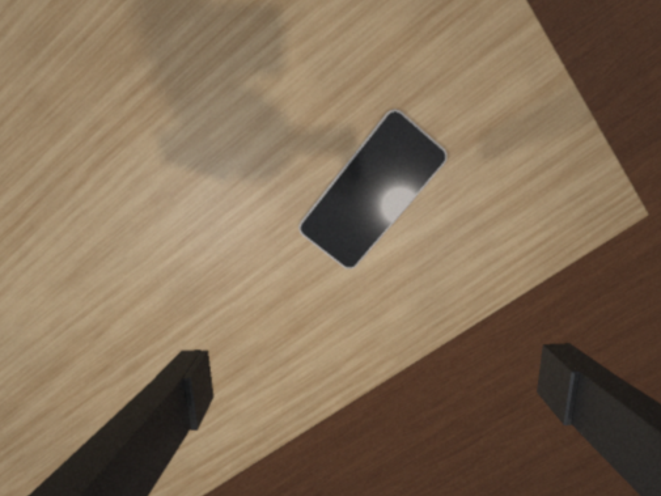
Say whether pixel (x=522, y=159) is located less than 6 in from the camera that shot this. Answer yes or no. no
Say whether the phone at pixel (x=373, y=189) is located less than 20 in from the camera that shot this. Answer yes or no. yes
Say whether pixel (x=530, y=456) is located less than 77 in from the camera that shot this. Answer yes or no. yes
